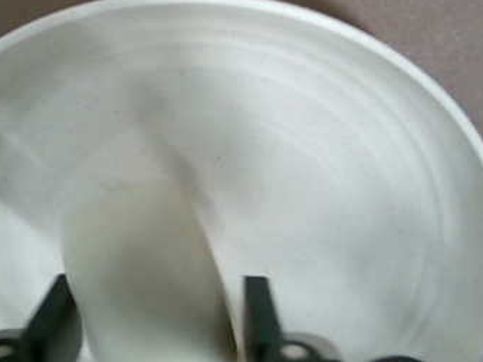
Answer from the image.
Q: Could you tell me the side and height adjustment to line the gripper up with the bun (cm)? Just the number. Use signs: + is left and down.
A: [0.2, -1.6]
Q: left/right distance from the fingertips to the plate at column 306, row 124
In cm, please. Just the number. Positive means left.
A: -4.3
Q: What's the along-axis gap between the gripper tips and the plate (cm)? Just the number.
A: 0.8
